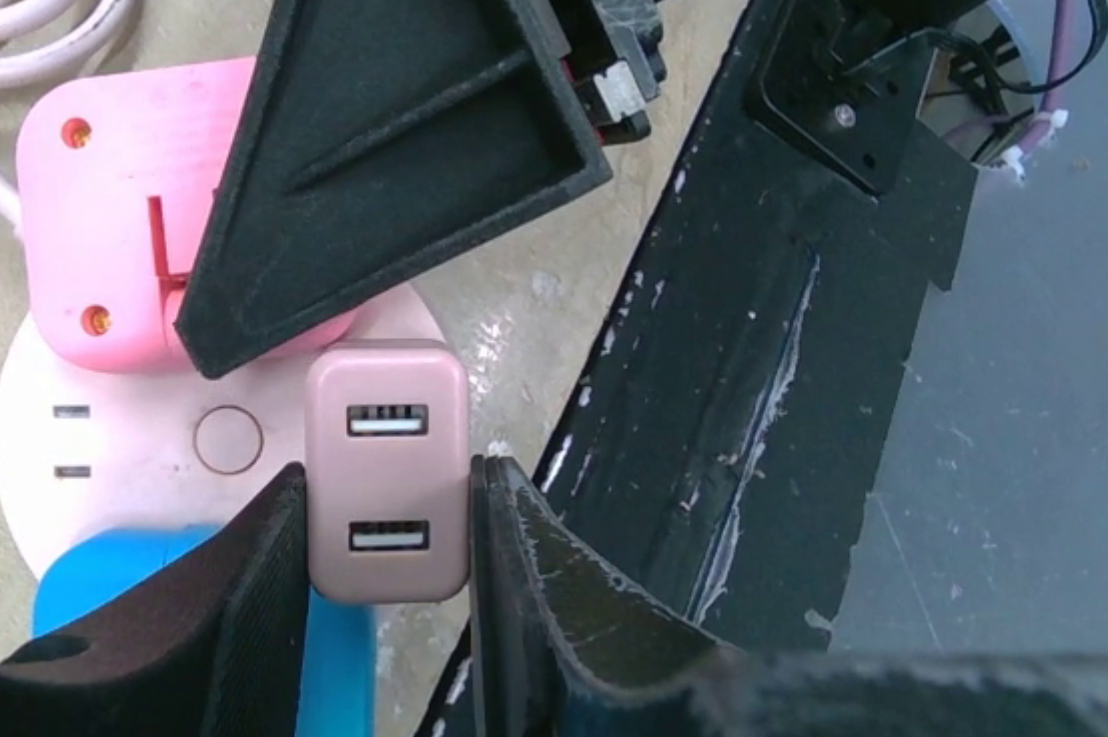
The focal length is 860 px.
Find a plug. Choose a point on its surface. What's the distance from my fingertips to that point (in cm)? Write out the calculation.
Where the fingertips would meet: pixel (405, 471), depth ≈ 14.8 cm
Plug: pixel (385, 421), depth ≈ 13.2 cm
Ahead = object depth - fingertip depth = 13.2 - 14.8 = -1.6 cm
Right of the fingertips ≈ -0.2 cm
Down from the fingertips ≈ -1.0 cm
Straight-line distance = √(ahead² + right² + down²) = √((-1.6)² + (-0.2)² + (-1.0)²) = 1.9 cm
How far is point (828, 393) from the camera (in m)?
0.301
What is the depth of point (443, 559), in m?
0.133
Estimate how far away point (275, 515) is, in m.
0.117
